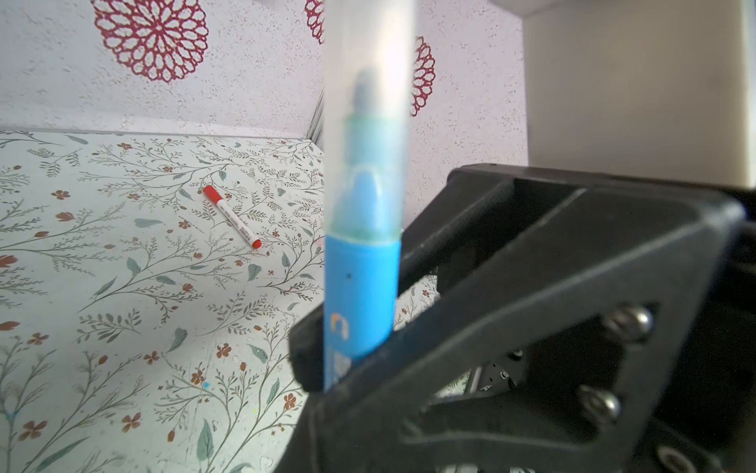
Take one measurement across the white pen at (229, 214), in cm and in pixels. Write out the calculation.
Physical size ≈ 14.7 cm
Edge pixels: (205, 186), (259, 247)
Size in the image = √((259 - 205)² + (247 - 186)²) = 81 px
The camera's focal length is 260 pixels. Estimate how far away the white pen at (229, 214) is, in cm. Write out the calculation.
Depth = focal length · physical size / size in the image = 260 · 14.7 / 81 = 47.2 cm
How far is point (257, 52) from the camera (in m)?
0.608
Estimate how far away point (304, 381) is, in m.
0.071
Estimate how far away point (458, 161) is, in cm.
67.8
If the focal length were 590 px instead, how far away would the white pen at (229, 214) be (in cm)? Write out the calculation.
Depth = focal length · physical size / size in the image = 590 · 14.7 / 81 = 107.1 cm
